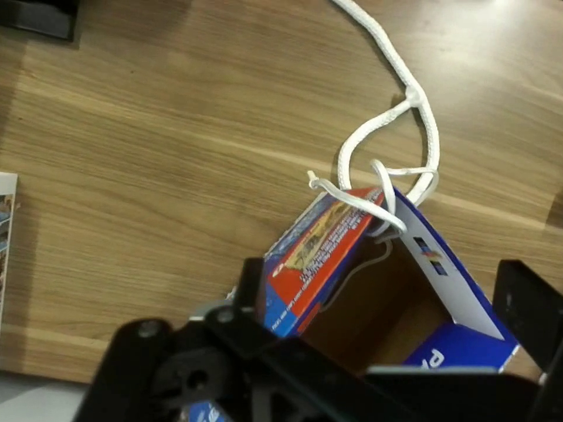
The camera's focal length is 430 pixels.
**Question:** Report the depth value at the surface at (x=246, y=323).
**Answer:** It's about 113 mm away.

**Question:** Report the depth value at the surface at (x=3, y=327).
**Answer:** It's about 514 mm away.

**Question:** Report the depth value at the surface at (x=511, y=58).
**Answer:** It's about 547 mm away.

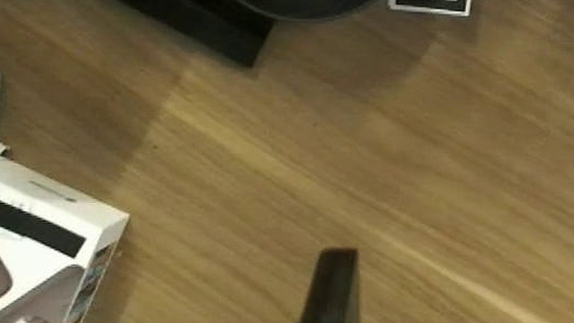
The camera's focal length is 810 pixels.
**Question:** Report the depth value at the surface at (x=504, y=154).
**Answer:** It's about 638 mm away.

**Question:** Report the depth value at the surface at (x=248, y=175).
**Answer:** It's about 679 mm away.

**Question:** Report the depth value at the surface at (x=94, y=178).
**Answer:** It's about 705 mm away.

